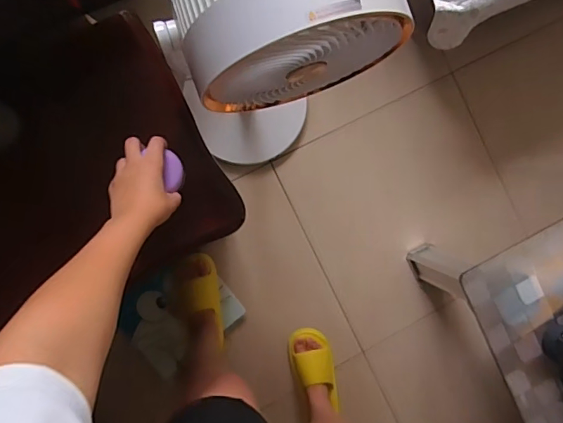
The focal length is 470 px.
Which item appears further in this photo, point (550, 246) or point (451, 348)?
point (451, 348)

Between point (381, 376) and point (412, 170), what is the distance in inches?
23.42

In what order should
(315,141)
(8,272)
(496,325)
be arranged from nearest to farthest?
(8,272), (496,325), (315,141)

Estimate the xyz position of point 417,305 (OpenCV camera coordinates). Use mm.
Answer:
(389, 266, 1383)

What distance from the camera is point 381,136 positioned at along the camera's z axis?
1326 mm

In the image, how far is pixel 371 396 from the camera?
137.8 cm

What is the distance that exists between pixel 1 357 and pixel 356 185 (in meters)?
1.128

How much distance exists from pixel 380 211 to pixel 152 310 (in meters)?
0.687

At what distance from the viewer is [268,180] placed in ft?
4.231

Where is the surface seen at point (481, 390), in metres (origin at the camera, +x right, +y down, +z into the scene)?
(0.569, 0.504, 1.397)

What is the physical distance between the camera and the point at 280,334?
4.352 ft

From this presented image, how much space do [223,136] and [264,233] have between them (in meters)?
0.292

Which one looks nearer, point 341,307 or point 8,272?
point 8,272

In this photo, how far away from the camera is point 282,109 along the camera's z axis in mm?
1232

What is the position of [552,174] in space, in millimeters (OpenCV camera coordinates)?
(854, -119, 1486)

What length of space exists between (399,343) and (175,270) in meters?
0.670

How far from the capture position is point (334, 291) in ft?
4.484

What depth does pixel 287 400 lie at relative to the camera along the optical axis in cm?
130.2

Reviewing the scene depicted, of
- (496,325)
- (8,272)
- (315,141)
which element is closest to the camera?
(8,272)

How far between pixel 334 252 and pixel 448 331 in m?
0.398

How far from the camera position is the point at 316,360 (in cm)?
128.4

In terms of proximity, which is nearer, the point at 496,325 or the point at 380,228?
the point at 496,325

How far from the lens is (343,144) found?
51.73 inches
